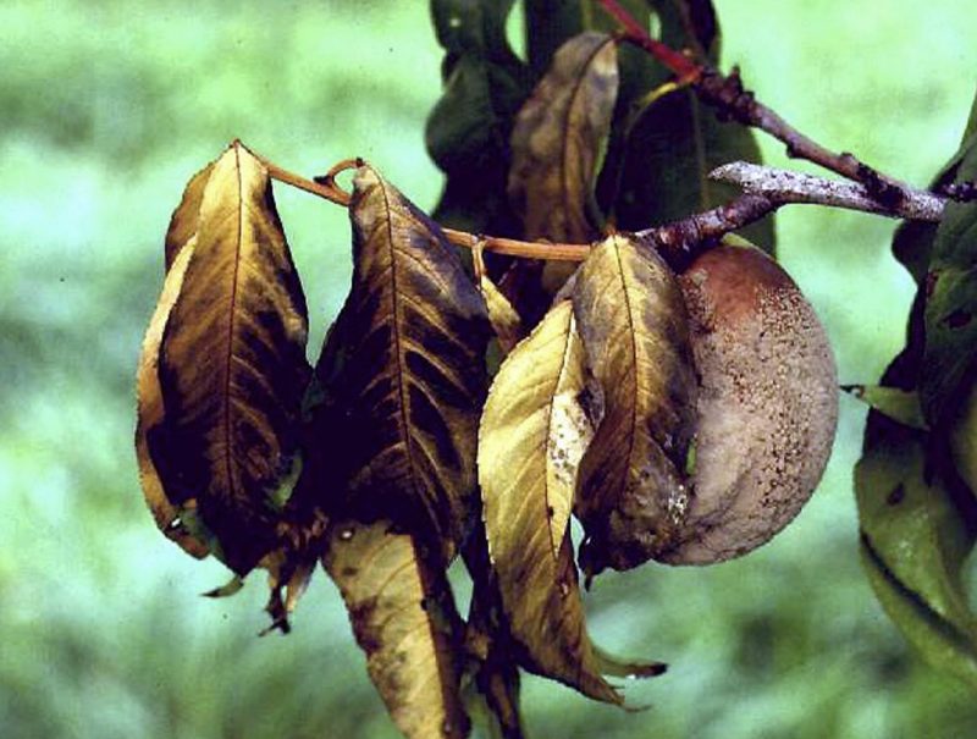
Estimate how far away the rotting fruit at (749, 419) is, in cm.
73.1
